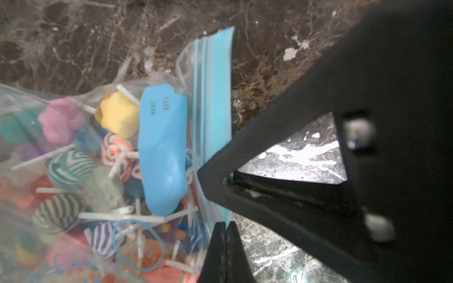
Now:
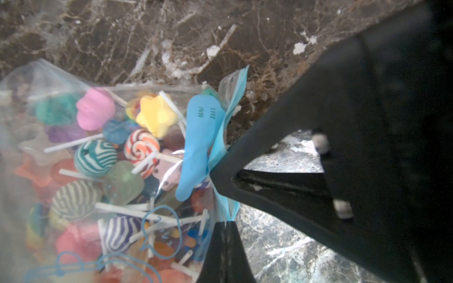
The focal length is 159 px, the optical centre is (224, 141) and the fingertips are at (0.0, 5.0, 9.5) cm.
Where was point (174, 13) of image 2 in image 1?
[156, 17]
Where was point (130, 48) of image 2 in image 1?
[111, 56]
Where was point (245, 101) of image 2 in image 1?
[232, 110]
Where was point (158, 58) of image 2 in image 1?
[141, 66]
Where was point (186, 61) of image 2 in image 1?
[170, 69]
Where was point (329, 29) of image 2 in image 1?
[322, 33]
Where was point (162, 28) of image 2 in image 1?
[144, 34]
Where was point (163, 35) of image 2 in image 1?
[145, 41]
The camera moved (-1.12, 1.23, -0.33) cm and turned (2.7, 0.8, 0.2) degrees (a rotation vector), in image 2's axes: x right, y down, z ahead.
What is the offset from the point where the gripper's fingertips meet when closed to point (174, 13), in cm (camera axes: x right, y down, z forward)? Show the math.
Match in image 1: (156, 17)
Lens distortion: small
With the camera's turn undone = (156, 17) rotated by (-2.7, -0.8, -0.2) degrees = (155, 28)
Parallax in x = 155 - 174 = -19 px
Pixels from centre = 155 - 224 = -69 px
Depth = (focal length * move right - pixels from centre * move ahead) / parallax = (159 * (-1.12) - (-69) * (-0.33)) / (-19) = (-178.08 - 22.77) / (-19) = -200.85 / (-19) = 10.6 cm
Right of the camera ~ -3.3 cm
Down from the camera ~ -8.1 cm
From the fingertips = (right, down, depth) - fingertips = (-3.3, -8.1, 10.6) - (0.0, 5.0, 9.5) = (-3.3, -13.1, 1.1) cm
Is that point where the fingertips would close? no
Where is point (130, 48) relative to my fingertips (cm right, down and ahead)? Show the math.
Match in image 1: (111, 56)
Lens distortion: small
With the camera's turn undone = (111, 56) rotated by (-2.7, -0.8, -0.2) degrees = (110, 65)
Parallax in x = 110 - 130 = -20 px
Pixels from centre = 110 - 224 = -114 px
Depth = (focal length * move right - pixels from centre * move ahead) / parallax = (159 * (-1.12) - (-114) * (-0.33)) / (-20) = (-178.08 - 37.62) / (-20) = -215.7 / (-20) = 10.8 cm
Right of the camera ~ -6.4 cm
Down from the camera ~ -5.9 cm
From the fingertips = (right, down, depth) - fingertips = (-6.4, -5.9, 10.8) - (0.0, 5.0, 9.5) = (-6.4, -10.9, 1.3) cm
Is that point where the fingertips would close? no
